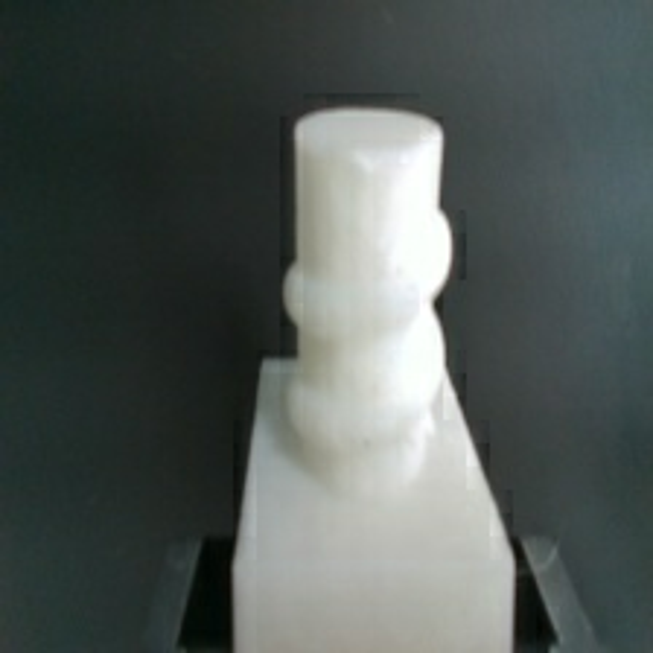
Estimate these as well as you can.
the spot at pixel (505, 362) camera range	13 centimetres
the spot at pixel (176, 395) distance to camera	11 centimetres
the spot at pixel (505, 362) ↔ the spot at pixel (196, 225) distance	8 centimetres
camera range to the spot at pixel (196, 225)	11 centimetres
